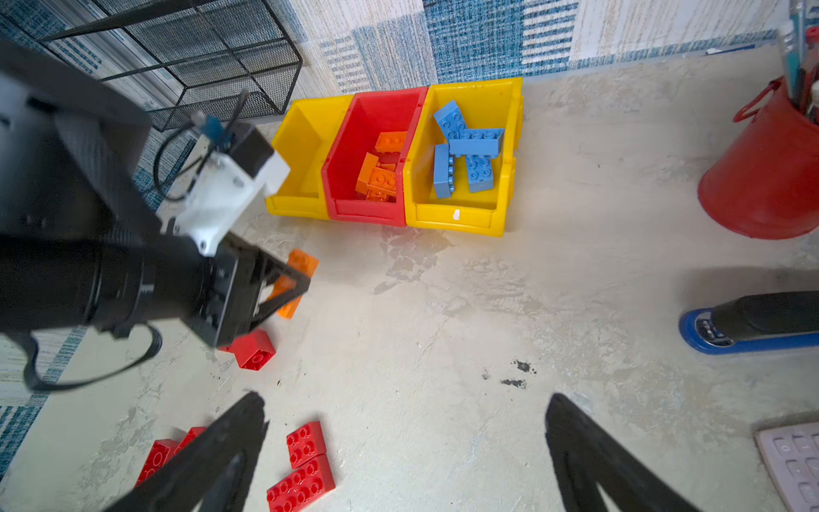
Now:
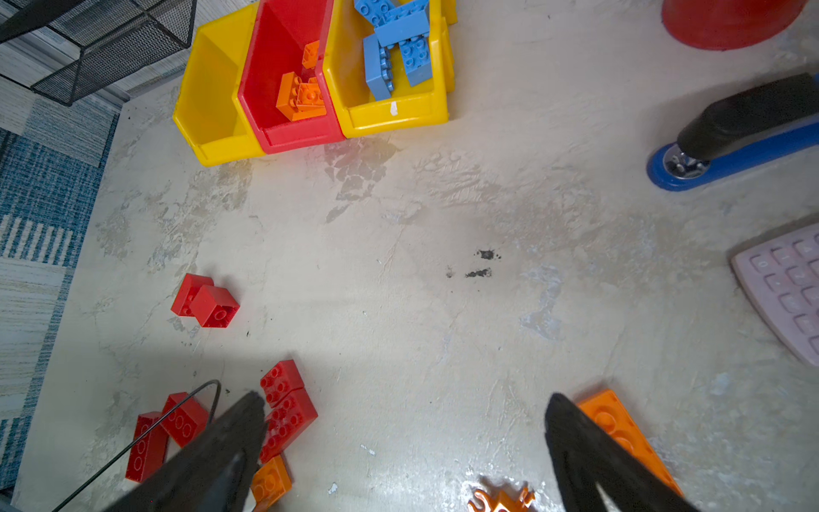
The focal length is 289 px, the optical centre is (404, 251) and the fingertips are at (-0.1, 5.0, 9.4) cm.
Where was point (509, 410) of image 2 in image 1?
out of view
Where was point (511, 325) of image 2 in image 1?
[540, 444]
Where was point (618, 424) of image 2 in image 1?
out of view
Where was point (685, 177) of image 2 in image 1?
[714, 343]
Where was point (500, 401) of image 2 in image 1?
out of view
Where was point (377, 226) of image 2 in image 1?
[421, 310]
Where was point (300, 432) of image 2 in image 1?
[315, 498]
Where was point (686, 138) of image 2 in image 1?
[720, 317]
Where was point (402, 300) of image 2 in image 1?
[436, 389]
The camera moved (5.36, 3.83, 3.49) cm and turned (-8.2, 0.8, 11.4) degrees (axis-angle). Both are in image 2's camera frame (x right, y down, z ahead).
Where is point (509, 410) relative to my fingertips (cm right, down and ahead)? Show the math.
In image 1: out of view, so can't triangulate
Depth ≈ 23.4 cm
Right of the camera ≈ 8.5 cm
Down from the camera ≈ 12.0 cm
From the fingertips = (right, down, depth) − fingertips = (8.5, 12.0, 23.4) − (-0.1, 5.0, 9.4) = (8.6, 7.0, 14.0) cm
If I closed now, would that point be between the fingertips? no
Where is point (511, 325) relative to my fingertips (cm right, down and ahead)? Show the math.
In image 1: (540, 444)
Lens distortion: small
Corrected for the turn = (540, 444) rotated by (8.2, -0.8, -11.4) degrees = (554, 361)
Shift in x = 554 − 511 = 43 px
Pixels from centre = 554 − 404 = 150 px
Depth = (focal length × move right − pixels from centre × move ahead) ÷ shift = (289 × 5.36 − 150 × 3.49) ÷ 43 = (1549.04 − 523.5) ÷ 43 = 1025.54 ÷ 43 = 23.8 cm
Right of the camera ≈ 8.8 cm
Down from the camera ≈ 5.8 cm
From the fingertips = (right, down, depth) − fingertips = (8.8, 5.8, 23.8) − (-0.1, 5.0, 9.4) = (8.9, 0.8, 14.4) cm
If I closed now, would that point be between the fingertips? no
